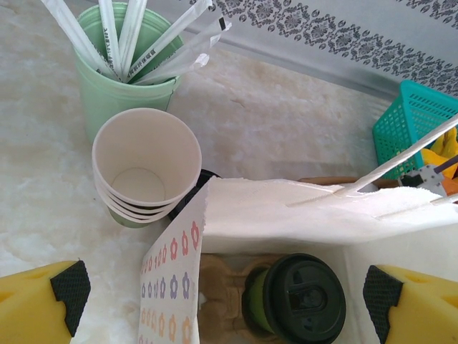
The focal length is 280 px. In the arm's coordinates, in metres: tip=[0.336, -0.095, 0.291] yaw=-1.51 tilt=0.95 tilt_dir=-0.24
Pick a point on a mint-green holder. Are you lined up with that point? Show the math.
Mint-green holder: at (105, 97)
Where the gripper would land if lowered vertically: (193, 284)
Gap right in the image ~ -0.063 m
Gap up in the image ~ 0.168 m
Image right, in the arm's axes = (cos(yaw), sin(yaw)) = (cos(-1.51), sin(-1.51)) = (0.061, -0.998)
Image up, in the arm's axes = (-sin(yaw), cos(yaw)) = (0.998, 0.061)
Move = gap right * image right + gap up * image up = -0.063 * (0.061, -0.998) + 0.168 * (0.998, 0.061) = (0.164, 0.073) m
New position = tip + move = (0.336, -0.095) + (0.164, 0.073) = (0.500, -0.022) m
Distance to move = sqrt(0.164**2 + 0.073**2) = 0.180 m
Lined up (within 0.02 m)? 0.180 >= 0.02, so no
